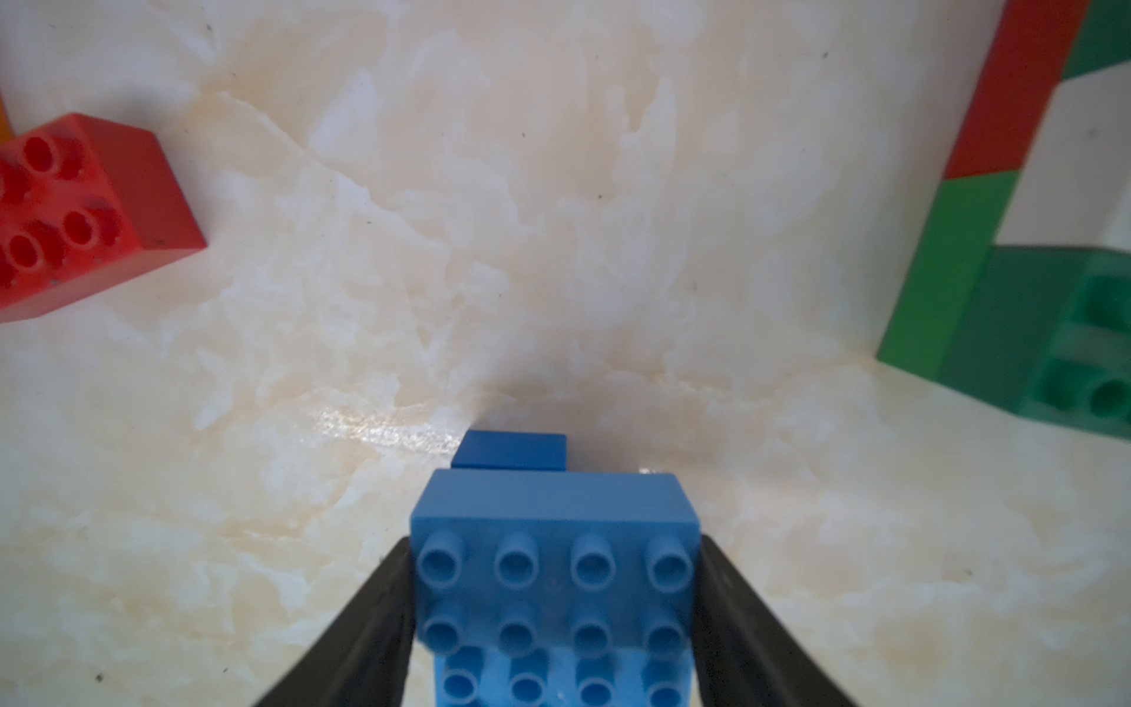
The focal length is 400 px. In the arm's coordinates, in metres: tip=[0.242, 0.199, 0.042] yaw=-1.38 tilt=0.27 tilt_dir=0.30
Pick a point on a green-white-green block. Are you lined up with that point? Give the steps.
Green-white-green block: pixel (972, 200)
Where the gripper would land: (556, 568)
Error right in the picture ≈ 0.100 m
Error up in the picture ≈ 0.081 m
Picture right, in the arm's axes = (cos(yaw), sin(yaw)) = (cos(-1.38), sin(-1.38)) = (0.190, -0.982)
Picture up, in the arm's axes = (-sin(yaw), cos(yaw)) = (0.982, 0.190)
Move = error right × picture right + error up × picture up = 0.100 × (0.190, -0.982) + 0.081 × (0.982, 0.190) = (0.099, -0.083) m
Target = tip + move = (0.242, 0.199) + (0.099, -0.083) = (0.341, 0.116) m
Distance to move = √(0.099² + (-0.083)²) = 0.129 m
Lined up (within 0.02 m)? 0.129 ≥ 0.02, so no
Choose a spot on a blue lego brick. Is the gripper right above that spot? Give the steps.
Blue lego brick: pixel (489, 450)
Where the gripper would land: (556, 568)
Error right in the picture ≈ -0.020 m
Error up in the picture ≈ 0.019 m
Picture right, in the arm's axes = (cos(yaw), sin(yaw)) = (cos(-1.38), sin(-1.38)) = (0.190, -0.982)
Picture up, in the arm's axes = (-sin(yaw), cos(yaw)) = (0.982, 0.190)
Move = error right × picture right + error up × picture up = -0.020 × (0.190, -0.982) + 0.019 × (0.982, 0.190) = (0.015, 0.023) m
Target = tip + move = (0.242, 0.199) + (0.015, 0.023) = (0.257, 0.222) m
Distance to move = √(0.015² + 0.023²) = 0.027 m
Lined up (within 0.02 m)? 0.027 ≥ 0.02, so no
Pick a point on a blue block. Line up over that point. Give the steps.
Blue block: pixel (555, 561)
Where the gripper would land: (556, 568)
Error right in the picture ≈ 0.000 m
Error up in the picture ≈ 0.012 m
Picture right, in the arm's axes = (cos(yaw), sin(yaw)) = (cos(-1.38), sin(-1.38)) = (0.190, -0.982)
Picture up, in the arm's axes = (-sin(yaw), cos(yaw)) = (0.982, 0.190)
Move = error right × picture right + error up × picture up = 0.000 × (0.190, -0.982) + 0.012 × (0.982, 0.190) = (0.012, 0.002) m
Target = tip + move = (0.242, 0.199) + (0.012, 0.002) = (0.254, 0.201) m
Distance to move = √(0.012² + 0.002²) = 0.012 m
Lined up before moving (within 0.02 m)? 0.012 < 0.02, so yes
